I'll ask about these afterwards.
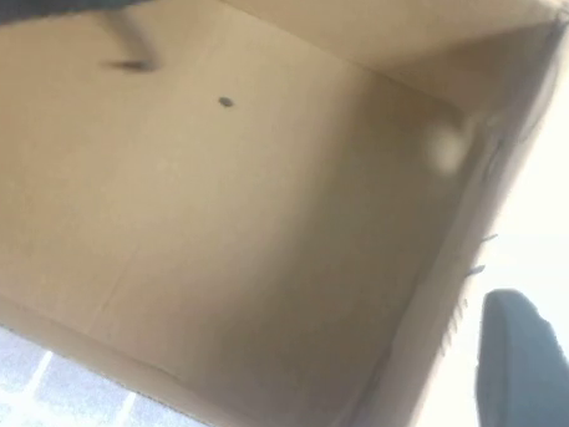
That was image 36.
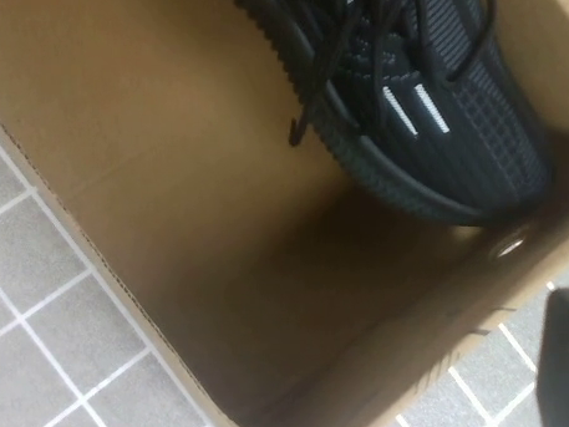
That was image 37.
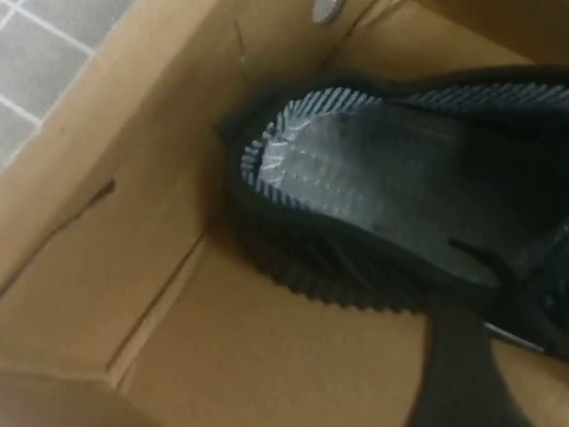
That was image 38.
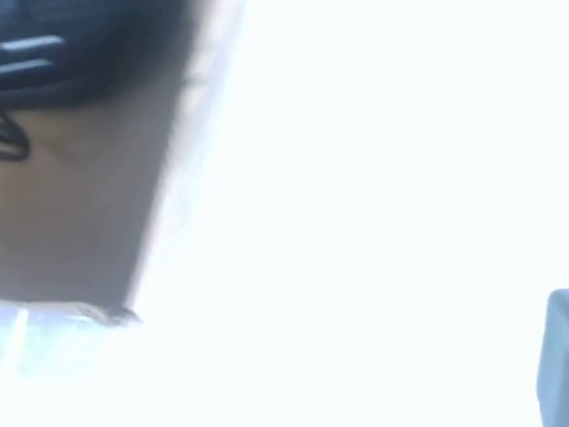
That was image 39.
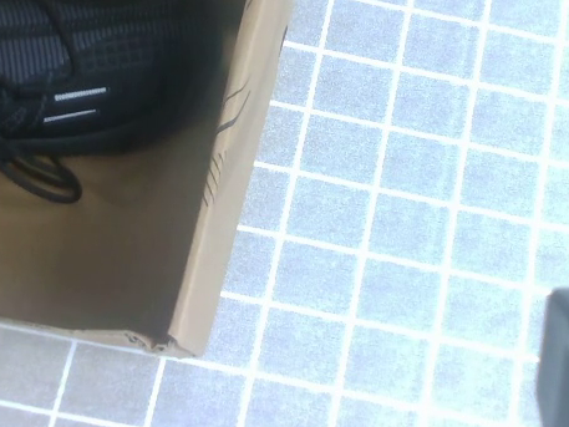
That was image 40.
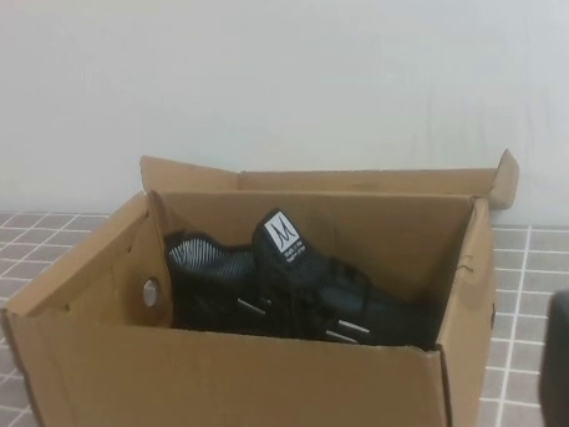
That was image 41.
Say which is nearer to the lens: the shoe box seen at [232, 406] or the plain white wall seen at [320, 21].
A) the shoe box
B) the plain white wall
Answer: A
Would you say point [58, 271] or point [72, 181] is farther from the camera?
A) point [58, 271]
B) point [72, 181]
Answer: B
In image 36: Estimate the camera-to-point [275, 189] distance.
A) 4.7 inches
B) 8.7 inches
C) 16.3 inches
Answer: C
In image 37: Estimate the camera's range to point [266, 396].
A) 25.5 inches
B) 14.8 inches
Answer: B
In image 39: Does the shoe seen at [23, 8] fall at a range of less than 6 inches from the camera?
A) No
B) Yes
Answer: A
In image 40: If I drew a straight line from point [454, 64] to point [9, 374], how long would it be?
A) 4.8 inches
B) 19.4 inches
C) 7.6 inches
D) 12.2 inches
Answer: D
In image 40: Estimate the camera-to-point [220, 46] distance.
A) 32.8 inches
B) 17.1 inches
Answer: B
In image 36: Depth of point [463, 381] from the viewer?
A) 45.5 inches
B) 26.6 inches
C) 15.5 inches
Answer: C
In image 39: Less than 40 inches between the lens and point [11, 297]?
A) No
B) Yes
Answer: B
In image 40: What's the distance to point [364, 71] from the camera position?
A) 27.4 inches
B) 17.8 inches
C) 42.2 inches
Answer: B
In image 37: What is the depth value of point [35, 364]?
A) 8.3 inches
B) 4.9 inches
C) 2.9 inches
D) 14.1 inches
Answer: D
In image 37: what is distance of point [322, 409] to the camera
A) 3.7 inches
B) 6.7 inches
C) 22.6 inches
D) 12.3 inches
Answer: D
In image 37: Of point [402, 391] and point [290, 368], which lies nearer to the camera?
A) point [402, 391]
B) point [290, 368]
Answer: A
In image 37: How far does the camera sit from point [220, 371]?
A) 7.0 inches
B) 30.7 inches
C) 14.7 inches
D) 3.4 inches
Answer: C
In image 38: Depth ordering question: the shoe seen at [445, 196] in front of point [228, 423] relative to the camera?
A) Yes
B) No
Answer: A
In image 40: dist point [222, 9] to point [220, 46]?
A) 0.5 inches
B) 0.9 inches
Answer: B
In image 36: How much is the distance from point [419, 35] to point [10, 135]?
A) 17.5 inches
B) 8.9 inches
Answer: B
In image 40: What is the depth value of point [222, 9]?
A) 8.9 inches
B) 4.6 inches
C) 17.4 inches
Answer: C
